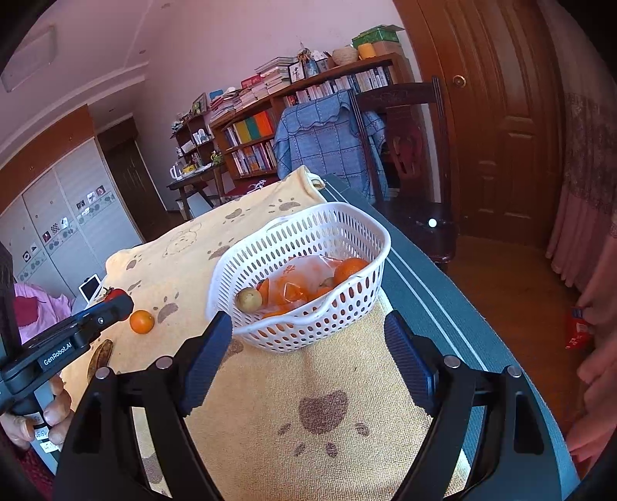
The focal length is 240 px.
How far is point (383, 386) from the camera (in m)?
0.157
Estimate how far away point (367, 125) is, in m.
0.920
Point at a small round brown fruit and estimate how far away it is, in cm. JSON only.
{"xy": [249, 300], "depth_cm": 22.5}
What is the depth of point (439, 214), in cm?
81.0
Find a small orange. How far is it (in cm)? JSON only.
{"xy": [142, 322], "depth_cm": 28.6}
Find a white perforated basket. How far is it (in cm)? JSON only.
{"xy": [337, 230], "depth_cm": 28.7}
